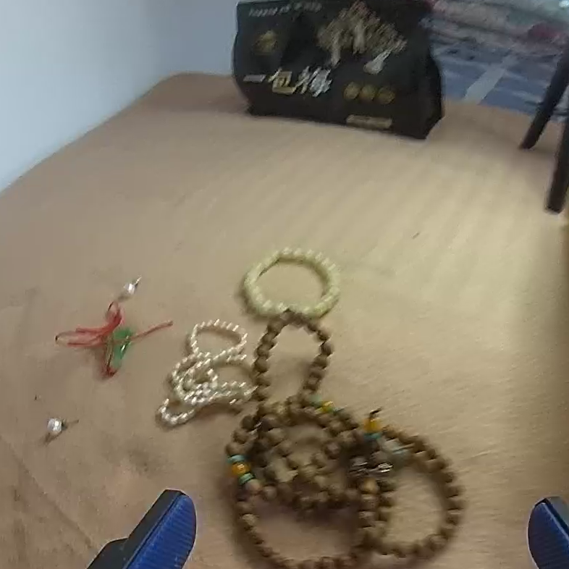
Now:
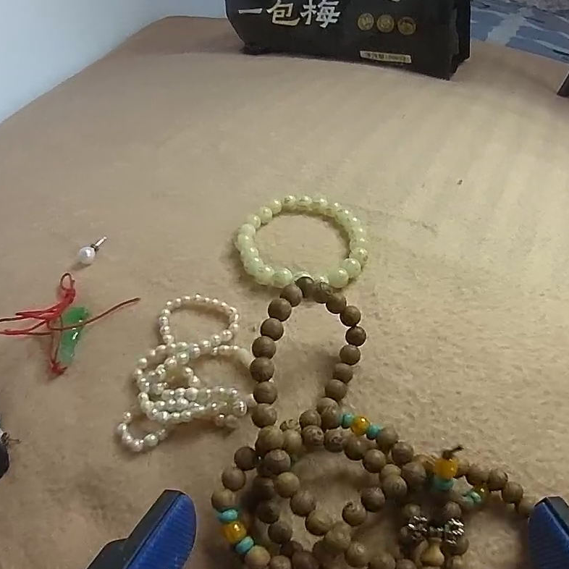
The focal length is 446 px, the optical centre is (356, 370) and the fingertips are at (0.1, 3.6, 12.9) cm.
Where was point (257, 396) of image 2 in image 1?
[258, 382]
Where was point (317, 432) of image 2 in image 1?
[296, 408]
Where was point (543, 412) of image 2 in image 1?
[459, 401]
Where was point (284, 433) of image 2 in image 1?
[275, 407]
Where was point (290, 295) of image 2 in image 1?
[280, 321]
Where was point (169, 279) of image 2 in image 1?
[194, 309]
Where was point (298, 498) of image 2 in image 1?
[281, 445]
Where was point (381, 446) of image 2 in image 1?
[340, 419]
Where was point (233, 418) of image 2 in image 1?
[241, 403]
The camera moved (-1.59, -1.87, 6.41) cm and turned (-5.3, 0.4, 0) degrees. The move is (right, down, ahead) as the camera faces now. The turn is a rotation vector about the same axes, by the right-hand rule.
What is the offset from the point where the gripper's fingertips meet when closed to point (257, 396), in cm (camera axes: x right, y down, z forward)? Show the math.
Match in image 1: (258, 382)
Lens distortion: small
Without the rotation = (258, 382) rotated by (5.3, -0.4, 0) degrees = (255, 341)
Shift in y = 341 − 396 = -55 px
Pixels from centre = 341 − 370 = -29 px
Depth = (focal length × move down − pixels from centre × move ahead) / shift = (446 × (-1.87) − (-29) × 6.41) / (-55) = (-834.02 − (-185.89)) / (-55) = -648.13 / (-55) = 11.8 cm
Right of the camera = (x − centre x) × depth / focal length = (257 − 356) × 11.8 / 446 = -2.6 cm
Down from the camera = (y − centre y) × depth / focal length = (396 − 370) × 11.8 / 446 = 0.7 cm
From the fingertips = (right, down, depth) − fingertips = (-2.6, 0.7, 11.8) − (0.1, 3.6, 12.9) = (-2.7, -2.9, -1.1) cm
If I closed now, would that point be between the fingertips? no
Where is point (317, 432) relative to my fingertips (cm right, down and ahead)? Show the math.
Match in image 1: (296, 408)
Lens distortion: small
Without the rotation = (296, 408) rotated by (5.3, -0.4, 0) degrees = (293, 367)
Shift in y = 367 − 432 = -65 px
Pixels from centre = 367 − 370 = -3 px
Depth = (focal length × move down − pixels from centre × move ahead) / shift = (446 × (-1.87) − (-3) × 6.41) / (-65) = (-834.02 − (-19.23)) / (-65) = -814.79 / (-65) = 12.5 cm
Right of the camera = (x − centre x) × depth / focal length = (317 − 356) × 12.5 / 446 = -1.1 cm
Down from the camera = (y − centre y) × depth / focal length = (432 − 370) × 12.5 / 446 = 1.7 cm
From the fingertips = (right, down, depth) − fingertips = (-1.1, 1.7, 12.5) − (0.1, 3.6, 12.9) = (-1.2, -1.9, -0.4) cm
If I closed now, would that point be between the fingertips? no
